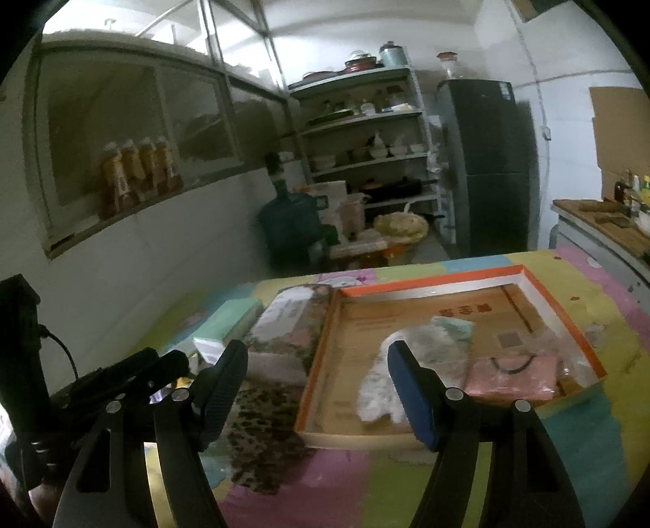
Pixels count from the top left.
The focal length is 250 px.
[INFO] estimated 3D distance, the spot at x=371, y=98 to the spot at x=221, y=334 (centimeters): 225
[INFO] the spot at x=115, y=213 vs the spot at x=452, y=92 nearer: spot at x=115, y=213
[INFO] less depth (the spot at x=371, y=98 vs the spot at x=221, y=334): spot at x=221, y=334
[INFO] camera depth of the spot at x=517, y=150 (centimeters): 125
